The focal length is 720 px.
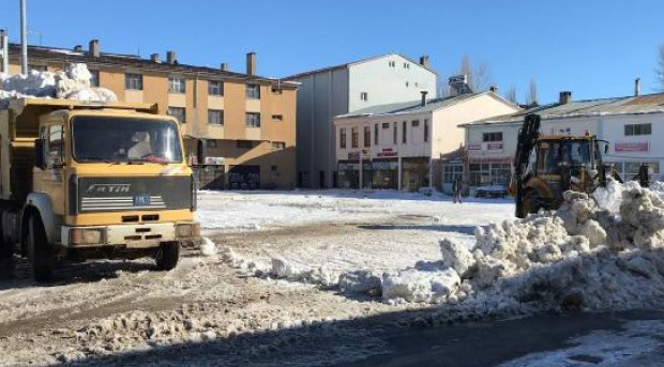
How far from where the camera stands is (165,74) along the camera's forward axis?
6860 centimetres

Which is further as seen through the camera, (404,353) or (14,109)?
(14,109)

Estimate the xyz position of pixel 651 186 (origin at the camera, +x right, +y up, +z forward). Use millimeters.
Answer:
(6887, -69, 15573)

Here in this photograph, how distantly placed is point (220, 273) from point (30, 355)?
5.32 meters

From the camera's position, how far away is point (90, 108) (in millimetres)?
11979

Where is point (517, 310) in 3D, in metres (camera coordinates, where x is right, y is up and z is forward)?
(2.38, -1.63, 9.24)

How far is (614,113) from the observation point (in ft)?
158

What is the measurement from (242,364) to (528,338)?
3.17 metres

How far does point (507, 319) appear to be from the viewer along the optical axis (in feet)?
29.4

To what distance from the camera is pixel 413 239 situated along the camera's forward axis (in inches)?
728

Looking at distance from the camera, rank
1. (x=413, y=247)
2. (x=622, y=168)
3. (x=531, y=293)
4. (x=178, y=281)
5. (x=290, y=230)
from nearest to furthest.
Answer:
(x=531, y=293) < (x=178, y=281) < (x=413, y=247) < (x=290, y=230) < (x=622, y=168)

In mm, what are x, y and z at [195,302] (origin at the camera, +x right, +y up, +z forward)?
(-1879, -1636, 9958)

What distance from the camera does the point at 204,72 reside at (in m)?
71.2

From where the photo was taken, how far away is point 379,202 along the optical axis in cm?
4192

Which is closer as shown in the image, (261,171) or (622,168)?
(622,168)

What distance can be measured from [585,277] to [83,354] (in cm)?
658

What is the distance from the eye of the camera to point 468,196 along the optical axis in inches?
2152

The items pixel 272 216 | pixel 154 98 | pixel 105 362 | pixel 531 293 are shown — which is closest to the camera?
pixel 105 362

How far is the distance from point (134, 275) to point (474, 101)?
55.3 m

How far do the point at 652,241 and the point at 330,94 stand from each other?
2648 inches

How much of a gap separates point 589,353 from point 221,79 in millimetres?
67262

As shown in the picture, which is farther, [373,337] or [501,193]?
[501,193]

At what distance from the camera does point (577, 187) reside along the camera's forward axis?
717 inches
